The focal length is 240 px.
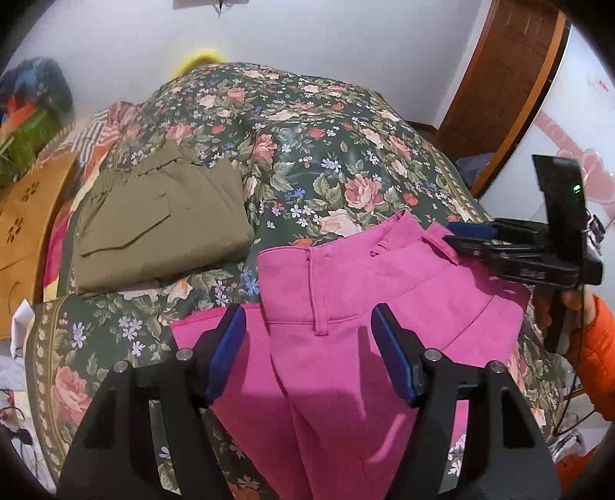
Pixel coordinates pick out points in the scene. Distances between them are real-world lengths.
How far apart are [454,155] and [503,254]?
7.359 ft

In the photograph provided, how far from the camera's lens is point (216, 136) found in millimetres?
374

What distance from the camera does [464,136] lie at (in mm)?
1635

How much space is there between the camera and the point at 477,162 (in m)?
1.336

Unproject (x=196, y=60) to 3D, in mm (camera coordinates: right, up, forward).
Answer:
(-622, 1047, 895)

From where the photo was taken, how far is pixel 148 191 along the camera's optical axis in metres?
0.223

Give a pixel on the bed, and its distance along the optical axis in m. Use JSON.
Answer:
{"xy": [326, 153], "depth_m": 0.314}

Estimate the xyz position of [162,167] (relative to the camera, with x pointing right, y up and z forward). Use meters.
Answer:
(-0.190, 0.105, 0.253)

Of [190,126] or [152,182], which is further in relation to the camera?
[190,126]

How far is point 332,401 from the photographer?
0.105 metres

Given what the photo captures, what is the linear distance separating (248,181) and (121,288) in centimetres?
19.3

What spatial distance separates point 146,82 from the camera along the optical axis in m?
0.844

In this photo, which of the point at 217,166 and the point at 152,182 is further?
the point at 217,166

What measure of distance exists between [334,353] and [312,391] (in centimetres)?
2.5

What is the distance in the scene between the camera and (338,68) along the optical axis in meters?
1.253

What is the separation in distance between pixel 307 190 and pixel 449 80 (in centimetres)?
234.2

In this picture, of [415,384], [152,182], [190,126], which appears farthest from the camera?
[190,126]

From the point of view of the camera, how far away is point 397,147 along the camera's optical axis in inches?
15.01
